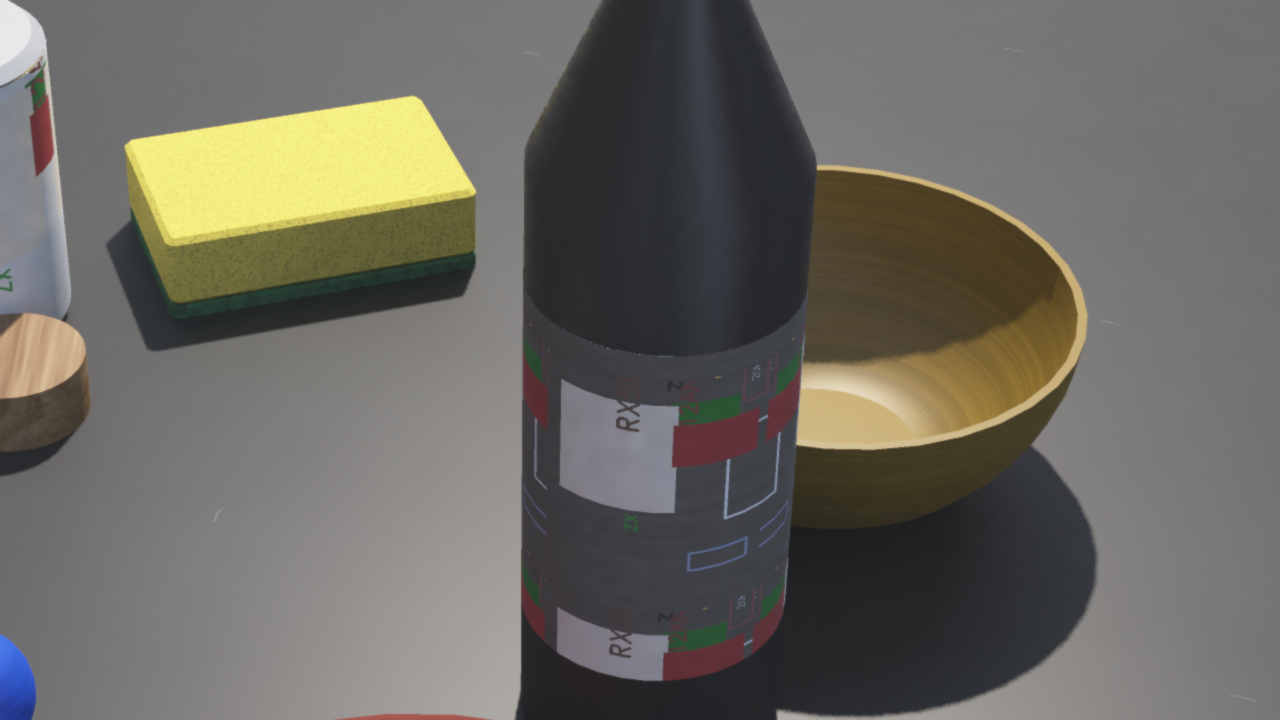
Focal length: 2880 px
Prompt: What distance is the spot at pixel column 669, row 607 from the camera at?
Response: 78.4 centimetres

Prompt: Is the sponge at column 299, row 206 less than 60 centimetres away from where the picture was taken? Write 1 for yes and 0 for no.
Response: 0

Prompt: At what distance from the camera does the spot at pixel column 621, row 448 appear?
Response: 75.4 centimetres

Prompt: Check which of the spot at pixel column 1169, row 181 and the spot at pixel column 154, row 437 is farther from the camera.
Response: the spot at pixel column 1169, row 181

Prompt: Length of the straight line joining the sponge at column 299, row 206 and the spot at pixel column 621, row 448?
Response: 28.7 centimetres

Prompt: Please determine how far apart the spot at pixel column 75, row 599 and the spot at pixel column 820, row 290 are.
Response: 27.6 centimetres

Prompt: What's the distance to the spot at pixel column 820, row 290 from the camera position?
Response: 99.0 centimetres

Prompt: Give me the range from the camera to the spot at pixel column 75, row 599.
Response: 88.2 centimetres

